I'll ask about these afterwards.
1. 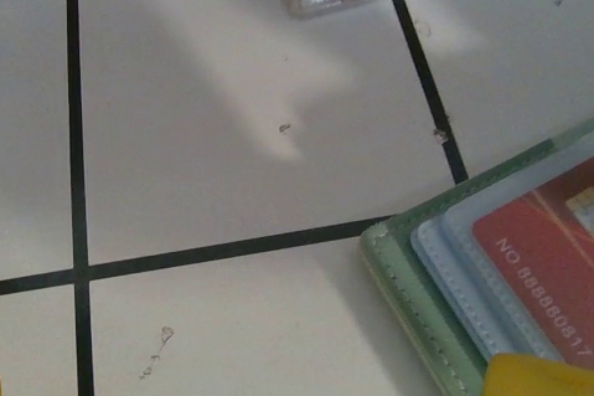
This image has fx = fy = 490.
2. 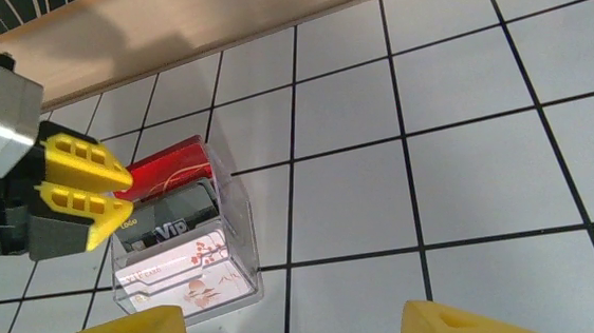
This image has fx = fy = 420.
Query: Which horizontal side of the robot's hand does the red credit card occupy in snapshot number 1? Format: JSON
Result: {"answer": "right"}
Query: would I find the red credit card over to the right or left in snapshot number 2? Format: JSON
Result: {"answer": "left"}
